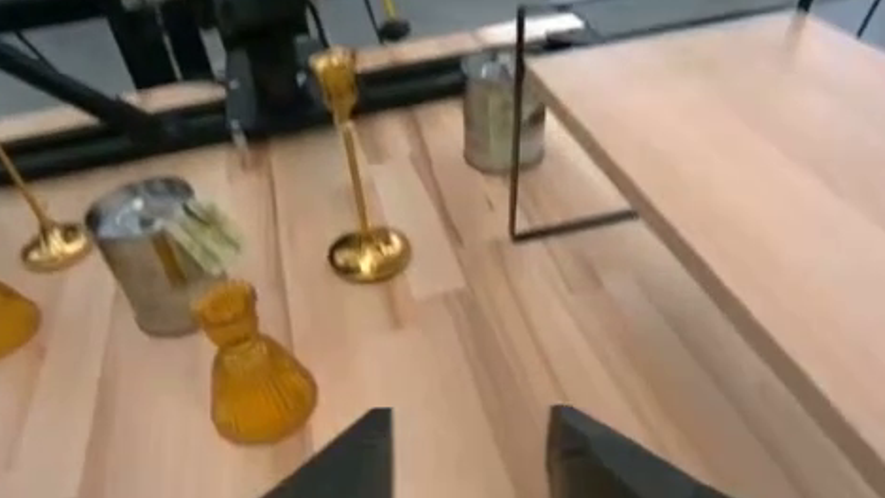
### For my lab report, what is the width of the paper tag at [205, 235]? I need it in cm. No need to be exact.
5 cm

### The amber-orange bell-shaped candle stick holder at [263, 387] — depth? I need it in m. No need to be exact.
0.37 m

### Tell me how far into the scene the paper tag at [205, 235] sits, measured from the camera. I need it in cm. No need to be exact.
41 cm

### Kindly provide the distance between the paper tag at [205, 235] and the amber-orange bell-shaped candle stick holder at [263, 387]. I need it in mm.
118 mm

